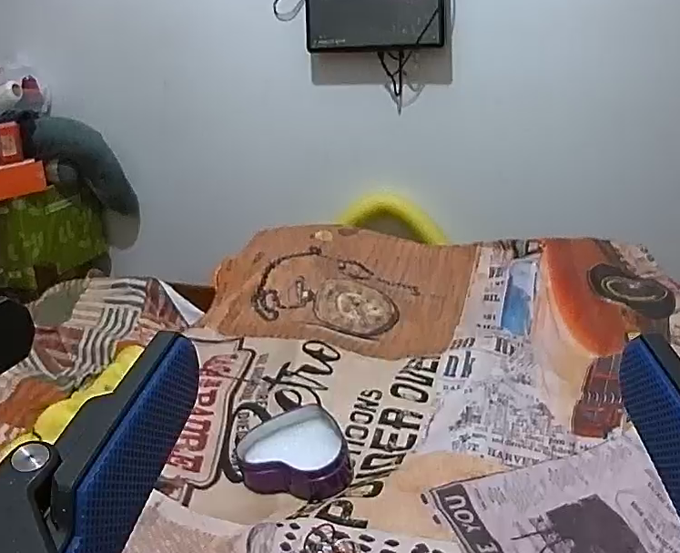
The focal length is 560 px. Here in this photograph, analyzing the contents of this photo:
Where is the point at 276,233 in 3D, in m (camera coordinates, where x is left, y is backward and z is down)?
(0.119, -1.042, -0.078)

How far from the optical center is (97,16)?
1711 mm

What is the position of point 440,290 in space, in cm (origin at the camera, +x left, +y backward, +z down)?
(-16.7, -93.6, 2.4)

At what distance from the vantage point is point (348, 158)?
1666mm

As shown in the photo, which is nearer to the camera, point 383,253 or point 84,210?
point 383,253

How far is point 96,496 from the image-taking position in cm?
8.0

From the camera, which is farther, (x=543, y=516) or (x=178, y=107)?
(x=178, y=107)

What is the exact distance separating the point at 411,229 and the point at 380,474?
1257 millimetres

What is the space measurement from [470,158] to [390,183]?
0.814ft

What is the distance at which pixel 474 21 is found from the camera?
1.417 meters

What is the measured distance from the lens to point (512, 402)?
1.898 ft

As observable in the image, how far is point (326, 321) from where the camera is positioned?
834mm

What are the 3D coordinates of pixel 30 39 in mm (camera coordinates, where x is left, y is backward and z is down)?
(1237, -1814, -855)

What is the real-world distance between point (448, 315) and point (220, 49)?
1.215 m

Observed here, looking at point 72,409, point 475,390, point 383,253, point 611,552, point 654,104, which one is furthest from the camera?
point 654,104

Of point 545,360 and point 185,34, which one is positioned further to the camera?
point 185,34

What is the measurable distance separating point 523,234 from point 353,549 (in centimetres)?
138.5

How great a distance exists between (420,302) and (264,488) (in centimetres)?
49.7

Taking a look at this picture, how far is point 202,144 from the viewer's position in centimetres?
177.4

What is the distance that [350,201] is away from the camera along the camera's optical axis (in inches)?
67.45

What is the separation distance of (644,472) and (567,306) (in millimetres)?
424

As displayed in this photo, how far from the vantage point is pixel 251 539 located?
391 millimetres

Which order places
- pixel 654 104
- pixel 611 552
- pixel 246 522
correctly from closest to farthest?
pixel 611 552
pixel 246 522
pixel 654 104
